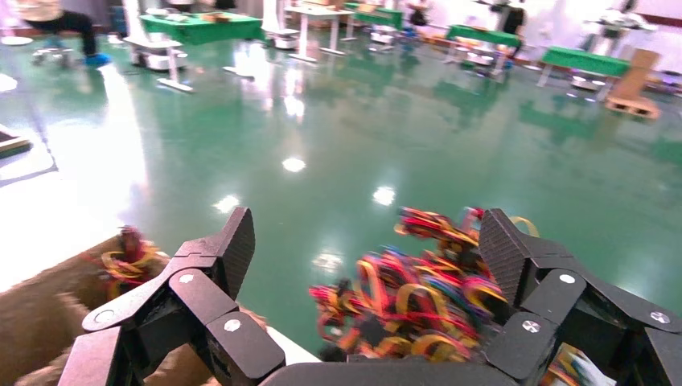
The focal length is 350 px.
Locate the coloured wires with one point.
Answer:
[410, 301]

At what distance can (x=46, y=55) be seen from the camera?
12.398ft

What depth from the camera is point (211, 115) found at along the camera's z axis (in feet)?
9.800

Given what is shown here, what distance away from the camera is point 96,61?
384.5cm

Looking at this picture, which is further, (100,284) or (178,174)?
(178,174)

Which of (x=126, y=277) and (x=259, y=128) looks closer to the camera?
(x=126, y=277)

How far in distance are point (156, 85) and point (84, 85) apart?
635 mm

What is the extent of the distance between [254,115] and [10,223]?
7.740ft

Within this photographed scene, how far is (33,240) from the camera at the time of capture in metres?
0.799

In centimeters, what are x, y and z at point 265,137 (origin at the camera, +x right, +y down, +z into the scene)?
(-60.5, -46.7, 272.7)

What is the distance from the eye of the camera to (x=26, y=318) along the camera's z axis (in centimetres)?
38.7

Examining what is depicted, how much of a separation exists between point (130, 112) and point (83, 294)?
9.672ft

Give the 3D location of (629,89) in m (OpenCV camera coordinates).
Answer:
(3.471, -1.307, 4.219)

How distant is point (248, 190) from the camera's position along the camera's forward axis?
6.963 ft

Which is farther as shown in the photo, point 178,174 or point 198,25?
point 198,25

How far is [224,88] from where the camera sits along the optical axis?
139.14 inches

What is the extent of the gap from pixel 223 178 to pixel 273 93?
1603 mm

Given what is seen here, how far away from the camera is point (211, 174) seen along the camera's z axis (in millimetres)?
2239
